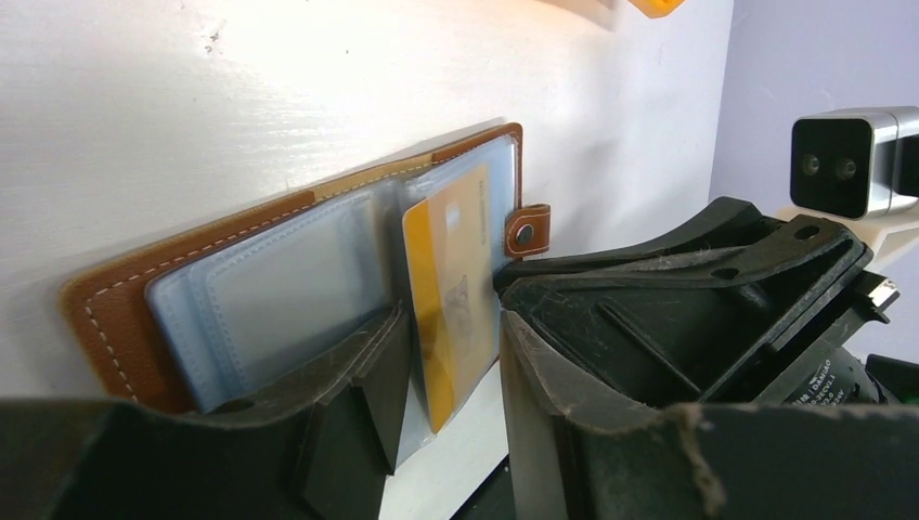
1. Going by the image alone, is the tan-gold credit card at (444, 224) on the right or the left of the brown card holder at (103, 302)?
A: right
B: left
A: right
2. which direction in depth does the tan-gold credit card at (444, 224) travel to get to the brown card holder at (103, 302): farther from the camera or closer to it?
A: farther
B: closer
B: closer
